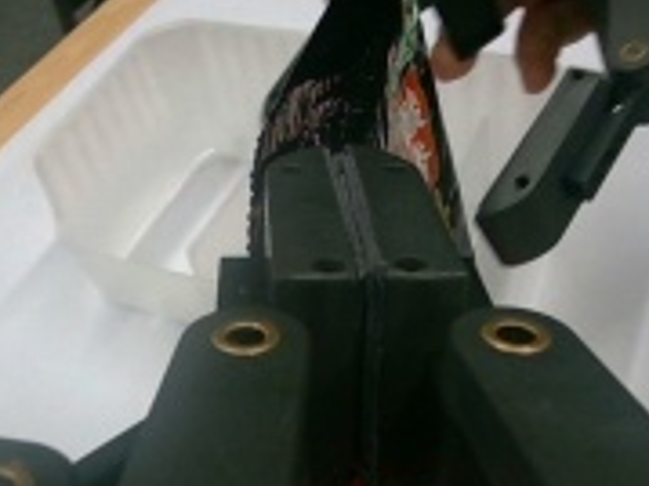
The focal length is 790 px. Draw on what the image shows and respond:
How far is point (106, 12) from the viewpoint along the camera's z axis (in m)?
0.693

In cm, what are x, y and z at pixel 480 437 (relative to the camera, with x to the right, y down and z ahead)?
(1.4, 1.7, 7.0)

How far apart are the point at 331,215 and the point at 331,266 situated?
0.52 inches

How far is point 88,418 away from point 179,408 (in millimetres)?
332

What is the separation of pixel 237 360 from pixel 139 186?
396 millimetres

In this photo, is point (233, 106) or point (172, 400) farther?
point (233, 106)

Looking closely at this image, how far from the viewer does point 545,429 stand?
64mm

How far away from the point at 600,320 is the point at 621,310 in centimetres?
1.2

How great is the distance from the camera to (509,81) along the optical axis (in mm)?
381

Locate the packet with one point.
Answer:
(360,74)

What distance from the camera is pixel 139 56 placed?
0.431 metres

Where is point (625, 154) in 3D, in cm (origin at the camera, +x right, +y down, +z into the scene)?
(16.9, -5.0, 45.0)

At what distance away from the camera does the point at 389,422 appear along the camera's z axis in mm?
88

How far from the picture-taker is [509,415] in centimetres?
6.6

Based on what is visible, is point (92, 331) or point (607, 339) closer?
point (607, 339)

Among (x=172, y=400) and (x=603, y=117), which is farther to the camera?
(x=603, y=117)

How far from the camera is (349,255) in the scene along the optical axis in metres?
0.088

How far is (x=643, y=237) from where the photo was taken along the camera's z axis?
16.01 inches
